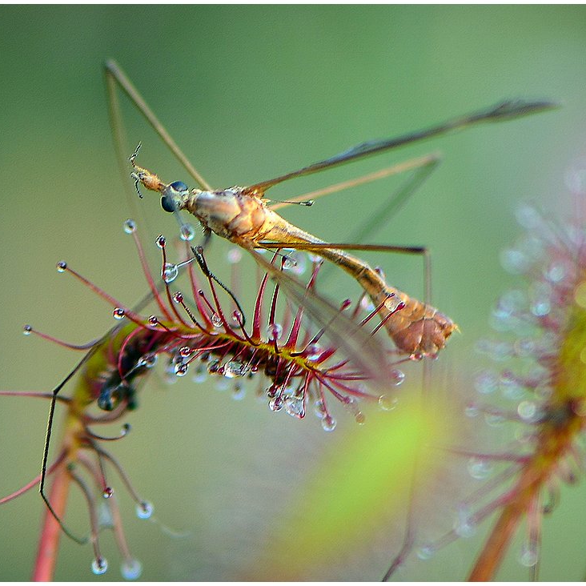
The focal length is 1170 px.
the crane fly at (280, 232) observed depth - 4cm
